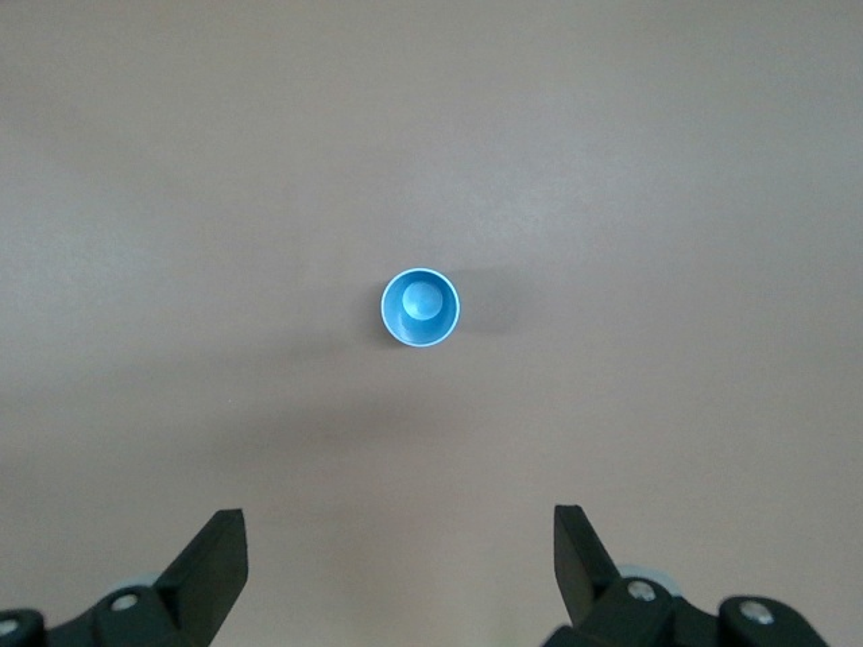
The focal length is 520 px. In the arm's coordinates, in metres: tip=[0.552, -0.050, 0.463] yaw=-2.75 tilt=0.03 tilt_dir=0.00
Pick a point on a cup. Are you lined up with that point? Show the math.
Cup: pixel (418, 307)
Going straight down, the gripper lands at: (431, 343)
Gap right in the picture ≈ -0.016 m
Gap up in the picture ≈ 0.035 m
Picture right, in the arm's axes = (cos(yaw), sin(yaw)) = (cos(-2.75), sin(-2.75)) = (-0.924, -0.382)
Picture up, in the arm's axes = (-sin(yaw), cos(yaw)) = (0.382, -0.924)
Move = gap right × picture right + gap up × picture up = -0.016 × (-0.924, -0.382) + 0.035 × (0.382, -0.924) = (0.028, -0.026) m
Goal = tip + move = (0.552, -0.050) + (0.028, -0.026) = (0.580, -0.076) m
Length of the move = √(0.028² + (-0.026)²) = 0.038 m
Lined up (within 0.02 m)? 0.038 ≥ 0.02, so no
